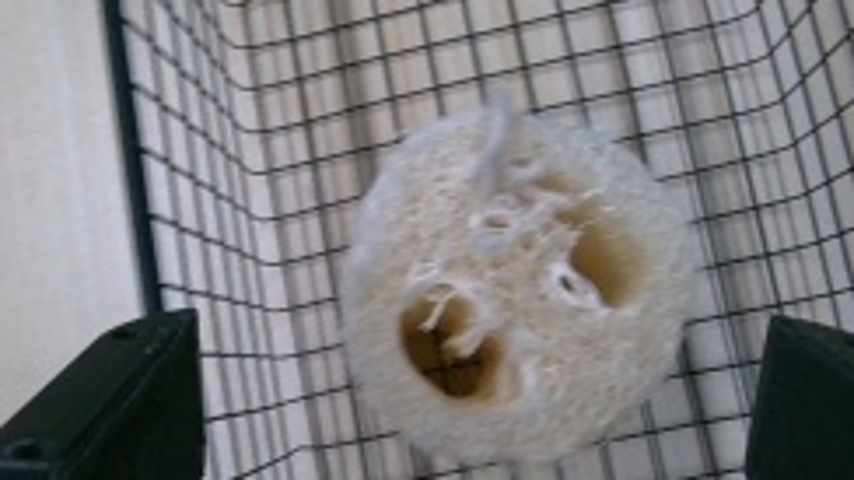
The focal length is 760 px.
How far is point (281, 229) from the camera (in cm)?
22.0
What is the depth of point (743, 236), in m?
0.203
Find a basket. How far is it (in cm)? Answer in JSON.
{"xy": [708, 15], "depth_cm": 21.0}
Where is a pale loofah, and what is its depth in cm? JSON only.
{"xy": [519, 268], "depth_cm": 12.9}
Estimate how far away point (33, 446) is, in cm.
6.6
